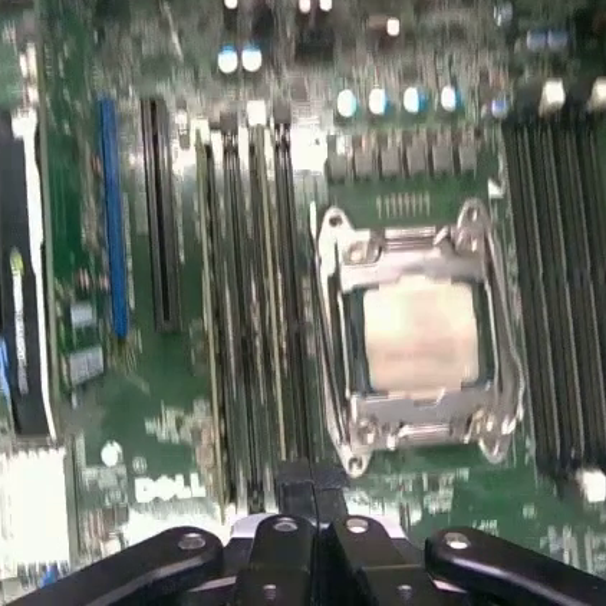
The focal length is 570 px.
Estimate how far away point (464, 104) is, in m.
0.231
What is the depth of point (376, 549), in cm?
10.7
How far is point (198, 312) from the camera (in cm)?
22.1
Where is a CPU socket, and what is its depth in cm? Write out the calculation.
Location: (421, 365)
Edges: (407, 228), (429, 446)
Span in pixels = √((429 − 407)² + (446 − 228)²) = 219 px
Physical span ≈ 8.4 cm
Depth = focal length × physical span / span in pixels = 570 × 8.4 / 219 = 21.9 cm
